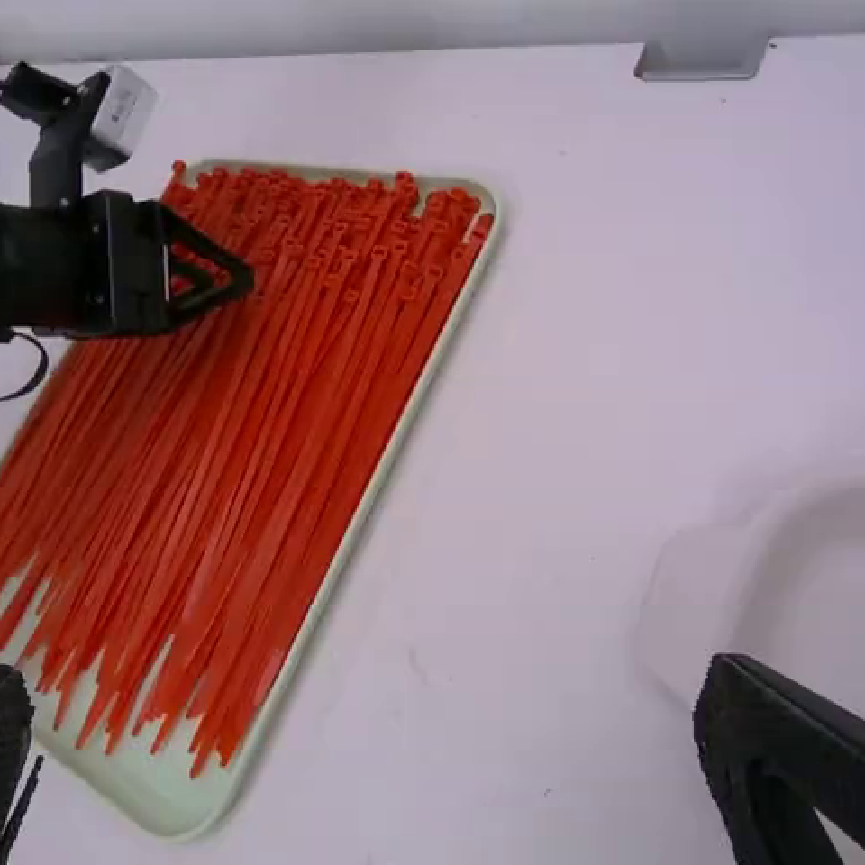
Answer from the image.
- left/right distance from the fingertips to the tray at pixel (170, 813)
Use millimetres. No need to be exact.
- Left: 89 millimetres
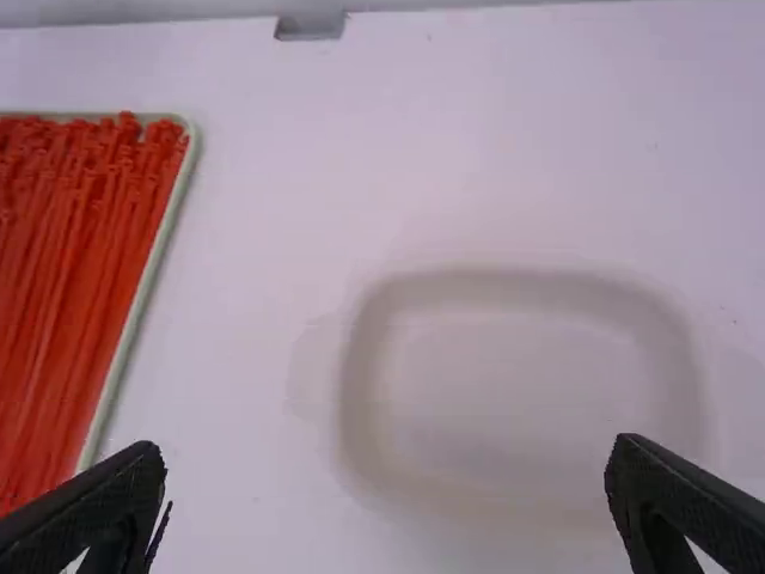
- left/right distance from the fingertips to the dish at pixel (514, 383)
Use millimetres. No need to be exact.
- Right: 76 millimetres
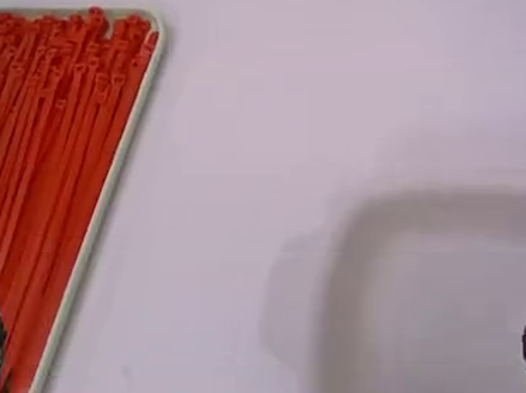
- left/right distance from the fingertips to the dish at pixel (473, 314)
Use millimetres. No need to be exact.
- Right: 105 millimetres
